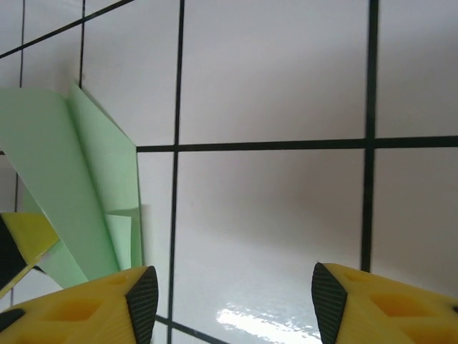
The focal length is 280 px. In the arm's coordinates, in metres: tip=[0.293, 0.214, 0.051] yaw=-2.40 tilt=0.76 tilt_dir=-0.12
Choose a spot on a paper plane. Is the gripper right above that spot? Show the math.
Paper plane: pixel (71, 186)
Where the gripper would land: (281, 257)
Error right in the image ≈ -0.140 m
Error up in the image ≈ 0.037 m
Image right, in the arm's axes = (cos(yaw), sin(yaw)) = (cos(-2.40), sin(-2.40)) = (-0.737, -0.675)
Image up, in the arm's axes = (-sin(yaw), cos(yaw)) = (0.675, -0.737)
Move = error right × image right + error up × image up = -0.140 × (-0.737, -0.675) + 0.037 × (0.675, -0.737) = (0.128, 0.067) m
Target = tip + move = (0.293, 0.214) + (0.128, 0.067) = (0.421, 0.281) m
Distance to move = √(0.128² + 0.067²) = 0.144 m
Lined up (within 0.02 m)? 0.144 ≥ 0.02, so no
